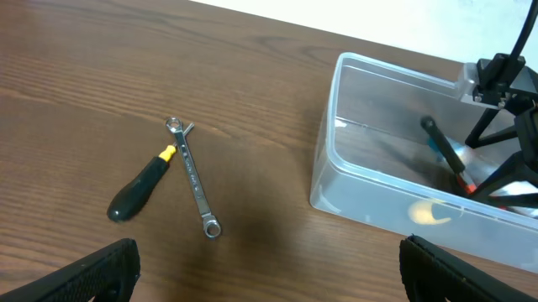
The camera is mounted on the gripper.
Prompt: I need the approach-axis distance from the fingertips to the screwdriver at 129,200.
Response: Roughly 14.1 cm.

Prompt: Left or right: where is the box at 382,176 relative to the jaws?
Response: Right.

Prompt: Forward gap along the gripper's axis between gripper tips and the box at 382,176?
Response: Roughly 12.6 cm.

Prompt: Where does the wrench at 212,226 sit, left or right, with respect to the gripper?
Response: Left.

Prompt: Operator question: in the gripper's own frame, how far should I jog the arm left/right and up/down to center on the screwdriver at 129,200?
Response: 13.5 cm left, then 8.5 cm down.

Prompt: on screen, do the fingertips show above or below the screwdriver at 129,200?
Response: Below.

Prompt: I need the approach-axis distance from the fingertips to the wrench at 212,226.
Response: Roughly 14.2 cm.

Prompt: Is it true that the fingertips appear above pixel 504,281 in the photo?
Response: Yes.

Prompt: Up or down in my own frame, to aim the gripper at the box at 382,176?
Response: Down.

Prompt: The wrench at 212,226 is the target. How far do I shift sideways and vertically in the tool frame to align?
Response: 5.9 cm left, then 11.7 cm down.

